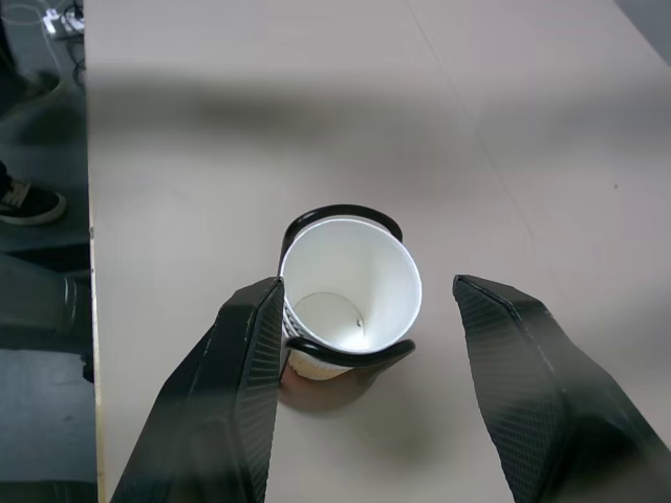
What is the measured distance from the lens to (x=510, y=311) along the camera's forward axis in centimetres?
7.6

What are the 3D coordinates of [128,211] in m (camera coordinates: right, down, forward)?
(-0.168, -0.035, 0.341)

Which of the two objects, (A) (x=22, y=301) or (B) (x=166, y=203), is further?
(A) (x=22, y=301)

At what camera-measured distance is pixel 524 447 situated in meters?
0.070

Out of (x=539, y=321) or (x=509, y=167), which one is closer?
(x=539, y=321)

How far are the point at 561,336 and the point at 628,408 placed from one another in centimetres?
1.4

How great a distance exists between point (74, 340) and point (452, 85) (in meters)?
0.544

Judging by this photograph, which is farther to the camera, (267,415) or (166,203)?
(166,203)

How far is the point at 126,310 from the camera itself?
1.002ft

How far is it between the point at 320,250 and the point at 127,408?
6.86 inches

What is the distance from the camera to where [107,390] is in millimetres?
279

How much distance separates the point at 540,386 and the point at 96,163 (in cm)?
38.8

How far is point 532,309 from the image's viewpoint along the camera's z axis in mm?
76

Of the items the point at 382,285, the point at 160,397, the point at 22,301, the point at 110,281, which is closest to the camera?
the point at 160,397

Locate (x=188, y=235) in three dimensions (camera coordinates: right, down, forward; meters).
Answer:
(-0.118, -0.015, 0.342)

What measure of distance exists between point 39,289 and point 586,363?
1.748 ft

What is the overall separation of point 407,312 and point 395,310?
0.017m

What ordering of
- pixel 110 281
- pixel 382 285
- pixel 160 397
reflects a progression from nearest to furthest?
1. pixel 160 397
2. pixel 382 285
3. pixel 110 281

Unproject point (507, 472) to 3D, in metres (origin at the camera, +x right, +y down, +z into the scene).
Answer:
(0.033, 0.041, 0.076)

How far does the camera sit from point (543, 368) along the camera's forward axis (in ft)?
0.214

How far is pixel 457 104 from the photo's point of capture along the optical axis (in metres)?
0.476

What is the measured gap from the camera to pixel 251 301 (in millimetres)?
81

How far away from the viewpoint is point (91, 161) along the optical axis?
357mm
